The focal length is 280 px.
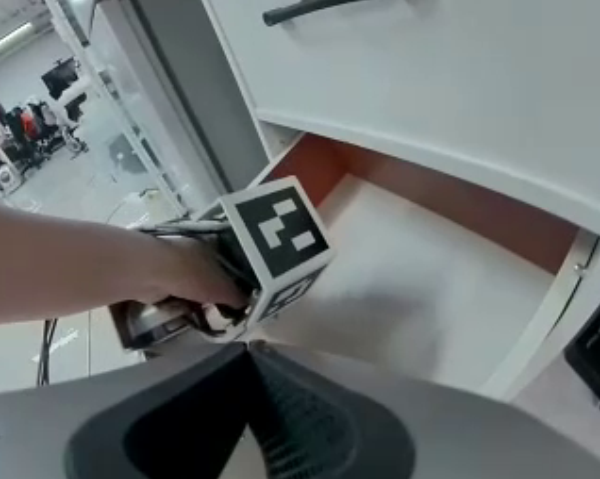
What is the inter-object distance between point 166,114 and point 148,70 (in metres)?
0.075

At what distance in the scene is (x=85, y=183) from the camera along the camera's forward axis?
70.07 inches

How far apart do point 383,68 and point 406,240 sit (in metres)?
0.206

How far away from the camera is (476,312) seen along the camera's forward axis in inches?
9.61

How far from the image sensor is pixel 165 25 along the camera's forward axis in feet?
1.074

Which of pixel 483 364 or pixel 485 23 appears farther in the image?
pixel 483 364

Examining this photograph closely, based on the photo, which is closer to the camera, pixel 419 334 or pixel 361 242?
pixel 419 334

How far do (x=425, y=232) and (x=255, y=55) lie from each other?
244 mm

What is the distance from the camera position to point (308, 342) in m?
0.309

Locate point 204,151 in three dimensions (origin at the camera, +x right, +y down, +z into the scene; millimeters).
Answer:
(-167, -156, 470)

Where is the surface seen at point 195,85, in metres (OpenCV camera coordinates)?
(-0.166, -0.253, 0.403)

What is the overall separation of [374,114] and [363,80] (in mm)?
22

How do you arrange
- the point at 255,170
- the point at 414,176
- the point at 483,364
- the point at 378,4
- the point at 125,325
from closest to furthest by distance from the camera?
the point at 378,4 < the point at 125,325 < the point at 483,364 < the point at 414,176 < the point at 255,170

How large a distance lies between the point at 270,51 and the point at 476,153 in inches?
6.55

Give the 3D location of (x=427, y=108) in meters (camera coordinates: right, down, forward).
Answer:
(0.067, -0.065, 0.134)

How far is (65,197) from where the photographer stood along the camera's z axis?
1.765 meters

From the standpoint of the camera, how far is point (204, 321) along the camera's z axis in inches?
8.51

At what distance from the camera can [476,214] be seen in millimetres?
256

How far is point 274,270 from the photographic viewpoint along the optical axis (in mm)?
173

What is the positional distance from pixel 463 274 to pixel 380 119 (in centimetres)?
17.9

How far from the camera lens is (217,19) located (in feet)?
0.696

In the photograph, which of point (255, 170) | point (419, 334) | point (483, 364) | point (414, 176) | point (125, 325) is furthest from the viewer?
point (255, 170)
